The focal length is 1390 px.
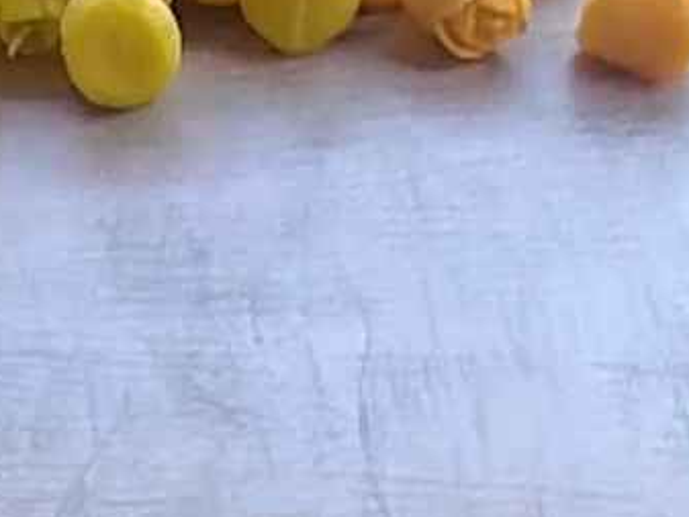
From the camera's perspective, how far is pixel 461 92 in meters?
0.43

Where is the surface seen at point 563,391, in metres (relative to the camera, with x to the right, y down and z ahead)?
(0.052, 0.031, 0.328)

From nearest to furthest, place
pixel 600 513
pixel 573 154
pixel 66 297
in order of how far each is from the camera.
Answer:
pixel 600 513
pixel 66 297
pixel 573 154

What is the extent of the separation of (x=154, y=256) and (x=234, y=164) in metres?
0.05

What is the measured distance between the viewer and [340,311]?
13.83 inches

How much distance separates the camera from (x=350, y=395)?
329 mm

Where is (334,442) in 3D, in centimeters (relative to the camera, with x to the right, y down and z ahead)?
(-0.2, 4.2, 31.9)

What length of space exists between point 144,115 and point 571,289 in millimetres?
145

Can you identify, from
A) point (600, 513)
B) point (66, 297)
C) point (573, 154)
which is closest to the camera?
point (600, 513)

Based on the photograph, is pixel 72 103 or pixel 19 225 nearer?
pixel 19 225

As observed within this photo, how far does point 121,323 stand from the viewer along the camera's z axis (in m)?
0.35

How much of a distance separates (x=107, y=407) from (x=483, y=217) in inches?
4.53

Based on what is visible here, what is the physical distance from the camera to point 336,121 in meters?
0.42

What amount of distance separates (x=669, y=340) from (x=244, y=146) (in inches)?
5.57

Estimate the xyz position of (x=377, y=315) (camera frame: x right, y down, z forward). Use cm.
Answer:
(0.8, 1.4, 35.0)

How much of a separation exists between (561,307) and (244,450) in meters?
0.09

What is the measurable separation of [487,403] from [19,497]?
0.350 ft

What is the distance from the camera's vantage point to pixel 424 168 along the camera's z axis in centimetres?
39.8

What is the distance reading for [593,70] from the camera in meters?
0.44

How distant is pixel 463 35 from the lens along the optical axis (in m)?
0.44

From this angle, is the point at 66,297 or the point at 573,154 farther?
the point at 573,154

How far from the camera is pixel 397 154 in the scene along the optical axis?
405 mm
